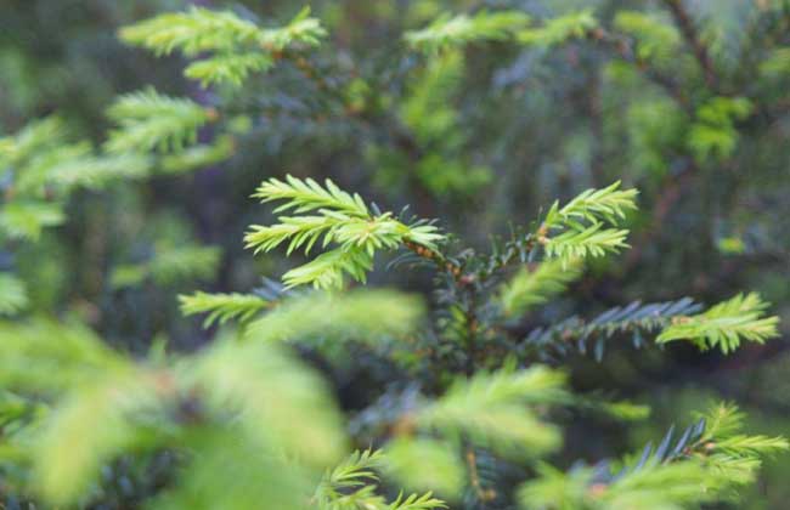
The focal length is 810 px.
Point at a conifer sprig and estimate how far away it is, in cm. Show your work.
Position in the image: (221, 43)
Opposite edges: (119, 35), (319, 43)
Apparent span = √((319 − 119)² + (43 − 35)²) = 200 px
True span ≈ 8.5 cm
Depth = focal length × true span ÷ apparent span = 810 × 8.5 ÷ 200 = 34.4 cm
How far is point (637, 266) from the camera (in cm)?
43.1
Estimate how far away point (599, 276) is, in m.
0.423
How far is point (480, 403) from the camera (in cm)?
22.7
